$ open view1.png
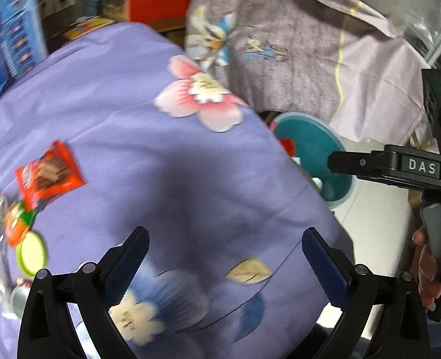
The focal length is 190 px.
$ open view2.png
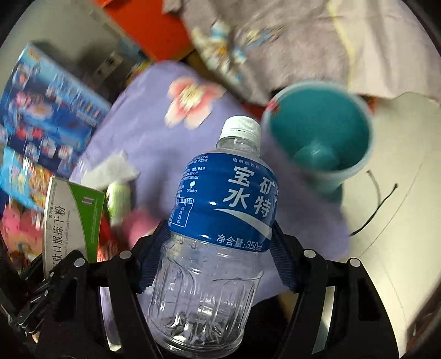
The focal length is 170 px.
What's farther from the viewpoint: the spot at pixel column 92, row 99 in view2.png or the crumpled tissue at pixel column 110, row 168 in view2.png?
The spot at pixel column 92, row 99 in view2.png
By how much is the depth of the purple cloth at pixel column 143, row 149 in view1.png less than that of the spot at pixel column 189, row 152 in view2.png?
2.7 inches
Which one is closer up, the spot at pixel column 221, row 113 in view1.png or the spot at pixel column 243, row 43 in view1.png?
The spot at pixel column 221, row 113 in view1.png
